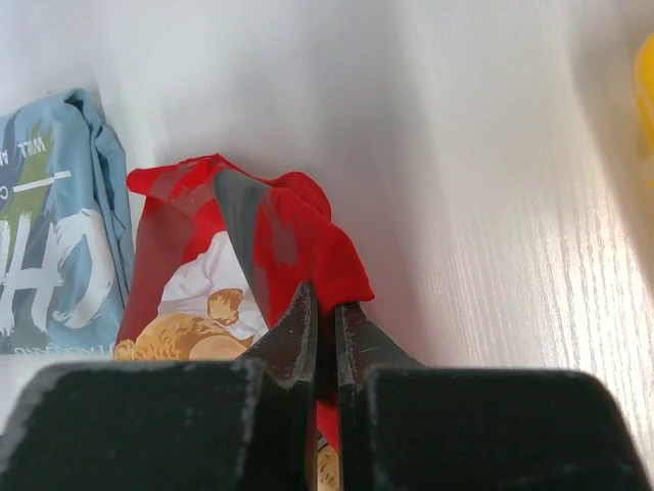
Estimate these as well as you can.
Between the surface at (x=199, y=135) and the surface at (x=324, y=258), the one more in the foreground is the surface at (x=324, y=258).
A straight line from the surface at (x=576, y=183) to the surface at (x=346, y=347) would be 21.8 cm long.
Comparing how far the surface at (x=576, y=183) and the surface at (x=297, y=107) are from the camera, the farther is the surface at (x=297, y=107).
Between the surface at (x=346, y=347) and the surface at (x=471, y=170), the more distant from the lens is the surface at (x=471, y=170).
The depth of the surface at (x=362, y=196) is 27.8 cm.
